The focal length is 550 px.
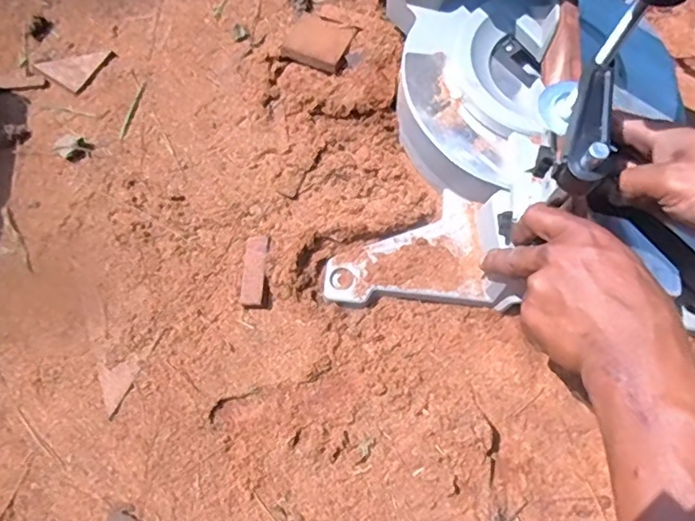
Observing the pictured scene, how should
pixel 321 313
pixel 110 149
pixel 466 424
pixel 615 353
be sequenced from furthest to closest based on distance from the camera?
pixel 110 149, pixel 321 313, pixel 466 424, pixel 615 353

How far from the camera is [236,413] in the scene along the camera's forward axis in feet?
1.549

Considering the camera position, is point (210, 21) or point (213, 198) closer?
point (213, 198)

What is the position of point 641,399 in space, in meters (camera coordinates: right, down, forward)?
(0.158, 0.075, 0.298)

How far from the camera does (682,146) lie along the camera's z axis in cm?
36.8

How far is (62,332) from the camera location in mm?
499

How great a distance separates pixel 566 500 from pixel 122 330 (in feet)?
1.335

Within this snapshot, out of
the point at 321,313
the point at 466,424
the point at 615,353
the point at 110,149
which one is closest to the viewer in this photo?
the point at 615,353

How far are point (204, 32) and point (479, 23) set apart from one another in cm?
29.6

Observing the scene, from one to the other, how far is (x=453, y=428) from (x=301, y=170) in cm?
27.8

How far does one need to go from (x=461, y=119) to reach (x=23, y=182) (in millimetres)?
431

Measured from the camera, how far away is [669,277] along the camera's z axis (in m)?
0.451

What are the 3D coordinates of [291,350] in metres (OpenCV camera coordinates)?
(-0.050, 0.080, 0.494)

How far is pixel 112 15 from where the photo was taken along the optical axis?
623 millimetres

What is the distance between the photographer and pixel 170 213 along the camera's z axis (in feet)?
1.737

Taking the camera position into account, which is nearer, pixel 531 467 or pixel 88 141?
pixel 531 467

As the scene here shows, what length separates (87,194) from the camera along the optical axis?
542mm

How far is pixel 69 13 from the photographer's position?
62.4 cm

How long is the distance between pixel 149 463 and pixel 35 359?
143mm

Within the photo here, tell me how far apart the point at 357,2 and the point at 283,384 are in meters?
0.428

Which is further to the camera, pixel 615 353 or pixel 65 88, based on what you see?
pixel 65 88

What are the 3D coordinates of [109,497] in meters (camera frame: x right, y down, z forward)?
(-0.195, 0.194, 0.454)

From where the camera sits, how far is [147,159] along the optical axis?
0.555 metres
